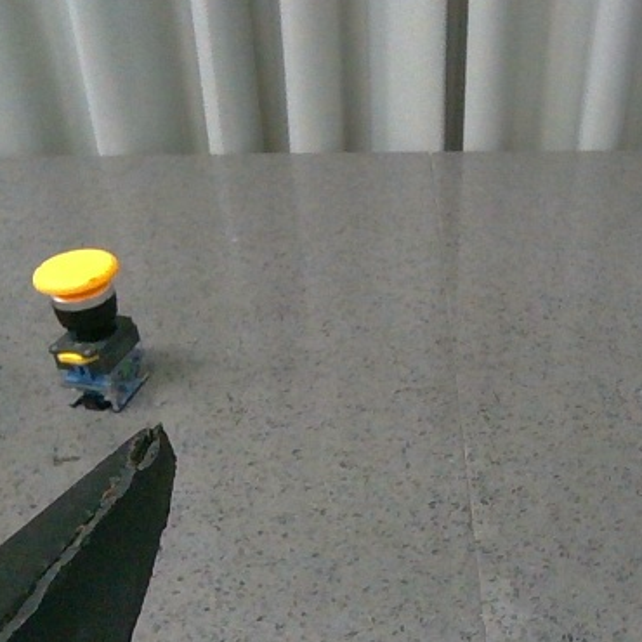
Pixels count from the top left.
1. Along the approach vector, what's the offset from the TCP to the yellow cap @ (75, 273)?
~21 cm.
2. left or right to line up w/ the yellow cap @ (75, 273)?
Left.
